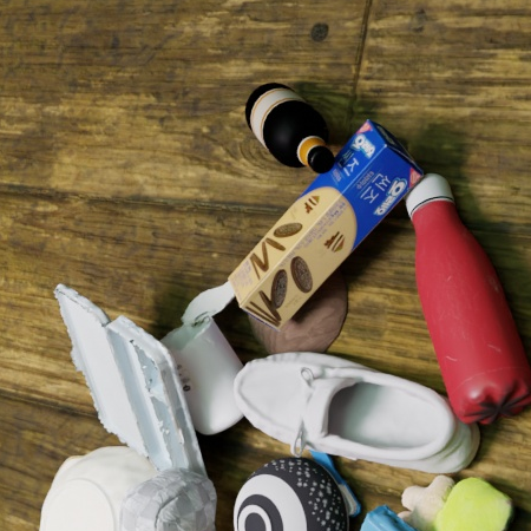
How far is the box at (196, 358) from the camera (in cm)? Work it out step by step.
Opposite edges: (199, 294), (214, 434)
Real size parallel to the image plane ≈ 14.5 cm
Size in the image = √((214 − 199)² + (434 − 294)²) = 141 px
Focal length ≈ 1080 px
Depth = focal length × real size ÷ size in the image = 1080 × 14.5 ÷ 141 = 111.1 cm
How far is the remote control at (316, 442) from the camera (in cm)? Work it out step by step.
Opposite edges: (265, 433), (361, 444)
Real size parallel to the image plane ≈ 9.6 cm
Size in the image = √((361 − 265)² + (444 − 433)²) = 97 px
Depth = focal length × real size ÷ size in the image = 1080 × 9.6 ÷ 97 = 106.9 cm
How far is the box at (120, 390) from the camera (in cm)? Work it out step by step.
Opposite edges: (57, 286), (203, 474)
Real size parallel to the image plane ≈ 24.3 cm
Size in the image = √((203 − 57)² + (474 − 286)²) = 238 px
Depth = focal length × real size ÷ size in the image = 1080 × 24.3 ÷ 238 = 110.3 cm
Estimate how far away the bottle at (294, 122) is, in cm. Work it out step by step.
Opposite edges: (250, 94), (332, 165)
Real size parallel to the image plane ≈ 10.4 cm
Size in the image = √((332 − 250)² + (165 − 94)²) = 108 px
Depth = focal length × real size ÷ size in the image = 1080 × 10.4 ÷ 108 = 104.0 cm
